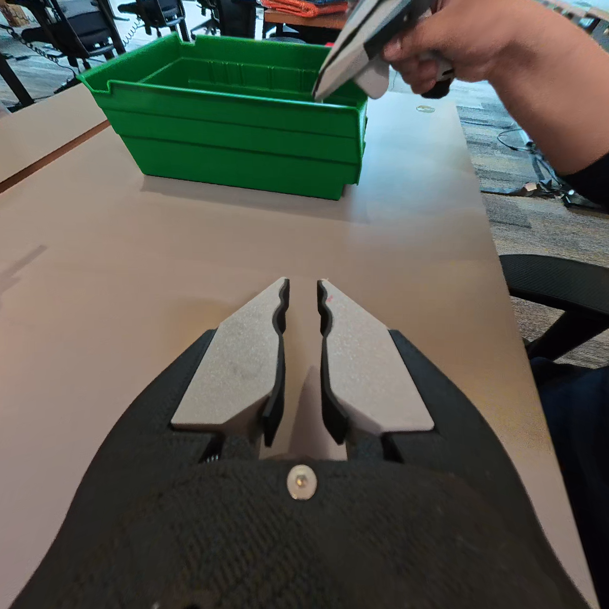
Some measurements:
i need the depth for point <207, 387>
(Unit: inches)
roughly 2.9 in
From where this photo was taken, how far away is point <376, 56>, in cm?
roughly 25.6 cm
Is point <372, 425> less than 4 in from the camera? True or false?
true
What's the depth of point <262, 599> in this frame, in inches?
roughly 1.5 in
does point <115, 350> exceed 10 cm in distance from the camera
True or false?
true
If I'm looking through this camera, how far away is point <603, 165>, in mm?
roughly 280 mm
